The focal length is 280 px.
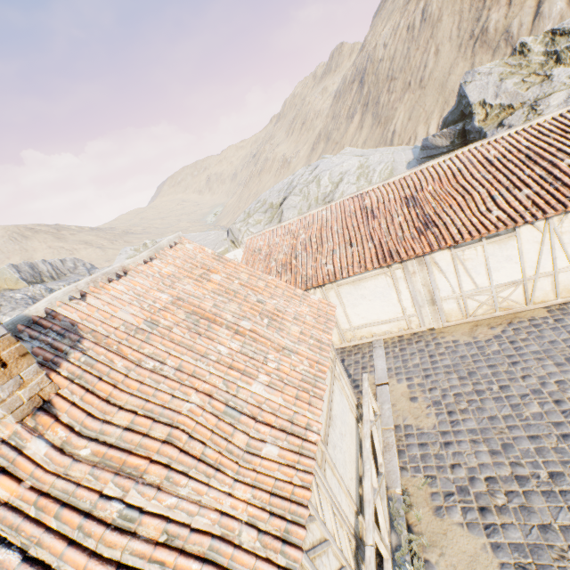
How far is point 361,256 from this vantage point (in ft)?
27.4

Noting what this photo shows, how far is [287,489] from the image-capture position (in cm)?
322

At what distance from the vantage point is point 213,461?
3.22 meters

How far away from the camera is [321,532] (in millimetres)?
3572

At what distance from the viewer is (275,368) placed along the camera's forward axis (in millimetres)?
4730

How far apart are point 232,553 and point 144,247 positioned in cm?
3652

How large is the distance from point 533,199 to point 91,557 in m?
9.78

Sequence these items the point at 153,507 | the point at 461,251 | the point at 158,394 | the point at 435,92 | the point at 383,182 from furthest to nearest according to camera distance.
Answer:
the point at 435,92 → the point at 383,182 → the point at 461,251 → the point at 158,394 → the point at 153,507

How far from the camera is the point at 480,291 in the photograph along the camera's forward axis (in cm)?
844

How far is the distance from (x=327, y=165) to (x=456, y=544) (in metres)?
23.8

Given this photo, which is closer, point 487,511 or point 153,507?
point 153,507

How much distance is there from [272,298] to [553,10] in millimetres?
39295

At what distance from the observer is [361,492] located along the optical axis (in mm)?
5215

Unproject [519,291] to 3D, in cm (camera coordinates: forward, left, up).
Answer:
(819, -674, -19)

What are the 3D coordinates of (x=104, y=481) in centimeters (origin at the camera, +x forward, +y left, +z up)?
(274, 173, -189)

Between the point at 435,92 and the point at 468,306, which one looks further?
the point at 435,92

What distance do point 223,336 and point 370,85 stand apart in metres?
59.0

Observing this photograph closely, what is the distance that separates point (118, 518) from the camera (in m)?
2.57

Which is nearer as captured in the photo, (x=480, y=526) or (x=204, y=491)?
(x=204, y=491)

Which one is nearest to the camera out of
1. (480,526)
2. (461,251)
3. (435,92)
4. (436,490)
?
(480,526)

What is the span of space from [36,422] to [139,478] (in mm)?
1230

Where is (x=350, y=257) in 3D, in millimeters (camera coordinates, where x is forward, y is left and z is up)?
(8664, -1990, 826)

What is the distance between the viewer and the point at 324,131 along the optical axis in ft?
212
